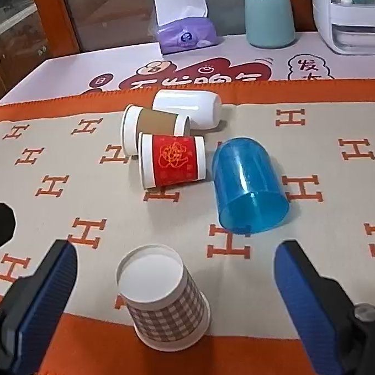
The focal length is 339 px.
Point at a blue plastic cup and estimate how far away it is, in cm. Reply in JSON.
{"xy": [249, 185], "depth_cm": 32.5}
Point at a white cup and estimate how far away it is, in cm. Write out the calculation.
Position in the image: (188, 108)
Edges: (152, 108), (221, 112)
Size in pixels = sqrt((221 - 152)^2 + (112 - 108)^2) = 69 px
Real size ≈ 10.0 cm
Depth = focal length * real size / size in pixels = 339 * 10.0 / 69 = 49.1 cm
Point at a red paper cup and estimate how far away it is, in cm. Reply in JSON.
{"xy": [171, 160], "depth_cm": 39.5}
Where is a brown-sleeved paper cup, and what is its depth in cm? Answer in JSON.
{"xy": [153, 125], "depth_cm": 44.8}
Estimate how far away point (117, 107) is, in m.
0.621
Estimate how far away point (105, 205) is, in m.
0.428
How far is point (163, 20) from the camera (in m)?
0.776
